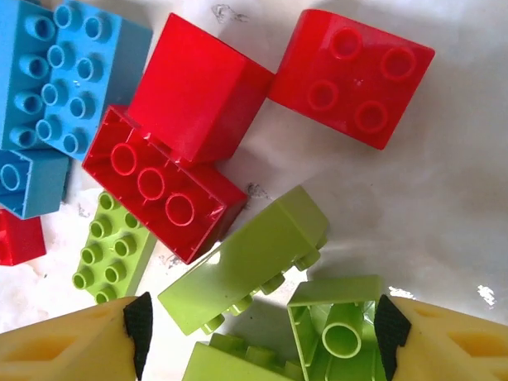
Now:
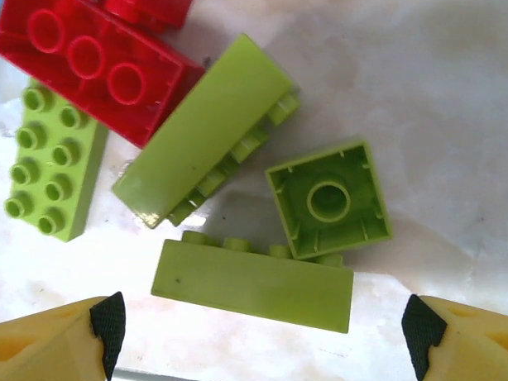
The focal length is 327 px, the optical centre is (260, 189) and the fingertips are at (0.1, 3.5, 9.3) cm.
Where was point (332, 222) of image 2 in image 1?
[343, 358]
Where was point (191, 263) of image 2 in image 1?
[216, 368]
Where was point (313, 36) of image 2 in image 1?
[345, 180]
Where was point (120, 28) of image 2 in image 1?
[179, 169]
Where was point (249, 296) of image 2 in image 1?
out of view
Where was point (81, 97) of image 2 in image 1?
[143, 211]
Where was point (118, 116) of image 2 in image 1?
[170, 232]
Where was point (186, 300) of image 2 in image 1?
out of view
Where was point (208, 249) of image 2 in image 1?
[231, 358]
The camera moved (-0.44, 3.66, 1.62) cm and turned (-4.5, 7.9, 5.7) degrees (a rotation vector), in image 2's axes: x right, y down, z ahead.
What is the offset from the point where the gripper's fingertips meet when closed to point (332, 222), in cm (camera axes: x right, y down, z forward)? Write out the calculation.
Same point in image 1: (343, 358)
Lens distortion: small
With the camera's turn undone = (343, 358) rotated by (4.5, -7.9, -5.7) degrees = (308, 316)
Disparity in y = 316 - 222 = 94 px
Pixels from centre = 316 - 189 = 127 px
Depth = (focal length * move down - pixels from centre * move ahead) / disparity = (327 * 3.66 - 127 * 1.62) / 94 = (1196.82 - 205.74) / 94 = 991.08 / 94 = 10.5 cm
Right of the camera = (x - centre x) * depth / focal length = (332 - 260) * 10.5 / 327 = 2.3 cm
Down from the camera = (y - centre y) * depth / focal length = (222 - 189) * 10.5 / 327 = 1.1 cm
Offset = (right, down, depth) - fingertips = (2.3, 1.1, 10.5) - (0.1, 3.5, 9.3) = (2.2, -2.4, 1.2) cm
Between the fingers? no
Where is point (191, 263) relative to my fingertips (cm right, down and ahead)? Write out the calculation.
Same point in image 1: (216, 368)
Lens distortion: small
With the camera's turn undone = (216, 368) rotated by (4.5, -7.9, -5.7) degrees = (188, 345)
Disparity in y = 345 - 263 = 82 px
Pixels from centre = 345 - 189 = 156 px
Depth = (focal length * move down - pixels from centre * move ahead) / disparity = (327 * 3.66 - 156 * 1.62) / 82 = (1196.82 - 252.72) / 82 = 944.1 / 82 = 11.5 cm
Right of the camera = (x - centre x) * depth / focal length = (191 - 260) * 11.5 / 327 = -2.4 cm
Down from the camera = (y - centre y) * depth / focal length = (263 - 189) * 11.5 / 327 = 2.6 cm
Offset = (right, down, depth) - fingertips = (-2.4, 2.6, 11.5) - (0.1, 3.5, 9.3) = (-2.5, -0.9, 2.2) cm
Between the fingers? no
